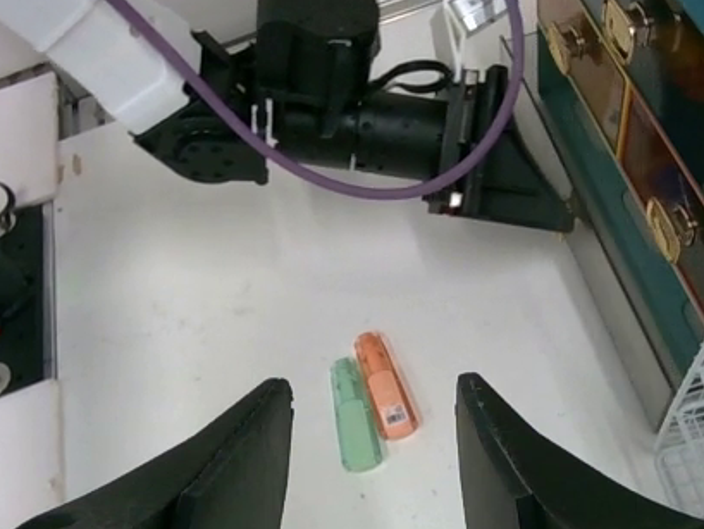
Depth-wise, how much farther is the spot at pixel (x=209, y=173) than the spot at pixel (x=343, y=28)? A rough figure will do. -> 7 centimeters
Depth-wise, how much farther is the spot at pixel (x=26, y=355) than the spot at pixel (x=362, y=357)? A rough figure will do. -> 8 centimeters
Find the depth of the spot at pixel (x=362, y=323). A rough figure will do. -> 52 centimeters
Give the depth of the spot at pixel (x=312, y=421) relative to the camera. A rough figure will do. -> 49 centimeters
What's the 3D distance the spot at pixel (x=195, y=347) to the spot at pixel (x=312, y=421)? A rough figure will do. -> 12 centimeters
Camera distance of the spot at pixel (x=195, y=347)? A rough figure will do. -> 55 centimeters
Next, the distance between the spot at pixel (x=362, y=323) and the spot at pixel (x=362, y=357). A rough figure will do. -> 3 centimeters
